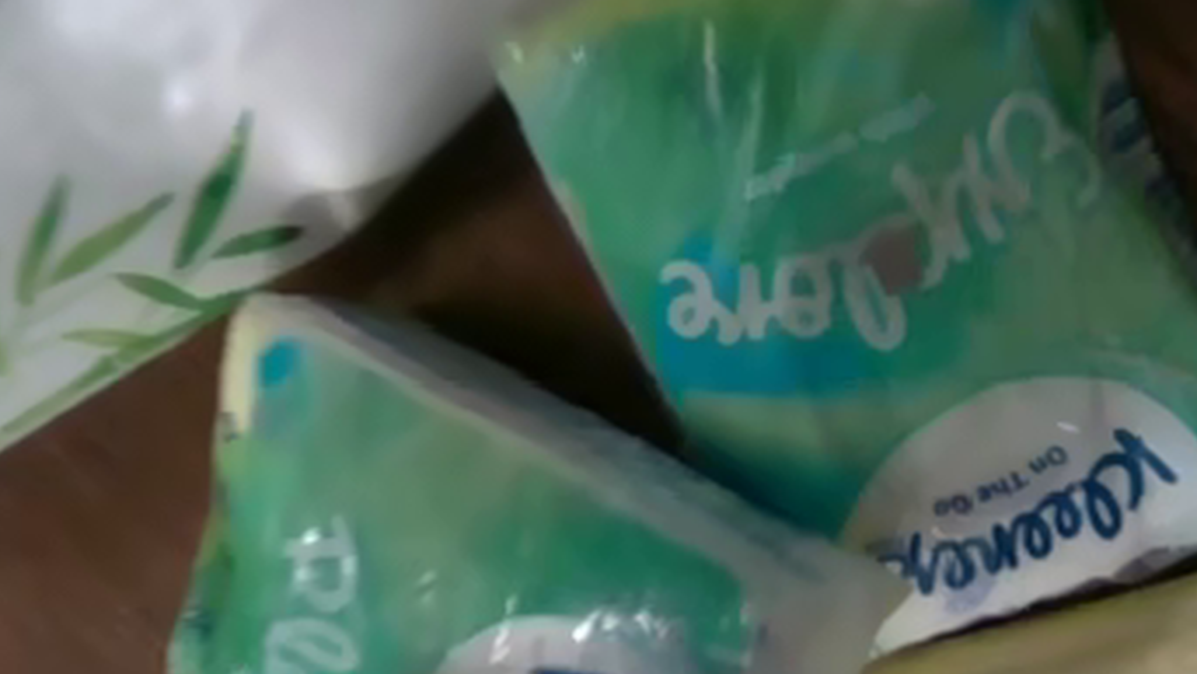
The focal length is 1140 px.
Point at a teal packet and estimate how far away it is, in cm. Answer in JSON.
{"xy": [832, 113], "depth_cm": 9.7}
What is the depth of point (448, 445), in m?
0.10
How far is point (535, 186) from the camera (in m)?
0.14
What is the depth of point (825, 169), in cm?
9.8
